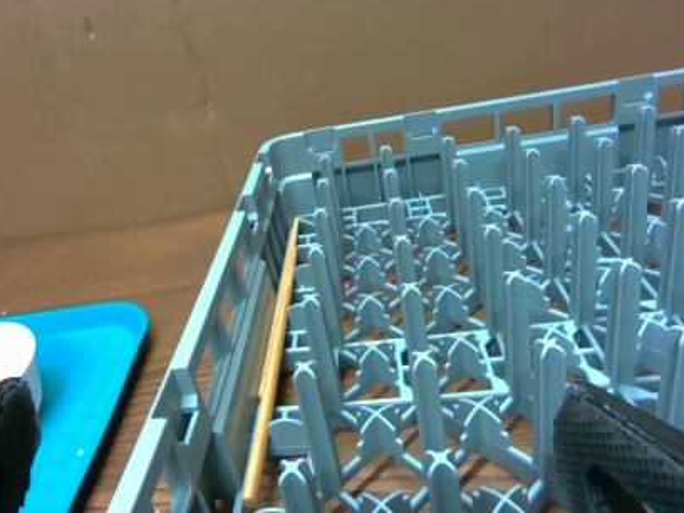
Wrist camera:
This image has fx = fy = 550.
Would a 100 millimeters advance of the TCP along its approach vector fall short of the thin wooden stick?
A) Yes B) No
A)
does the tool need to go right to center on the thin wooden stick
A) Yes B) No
B)
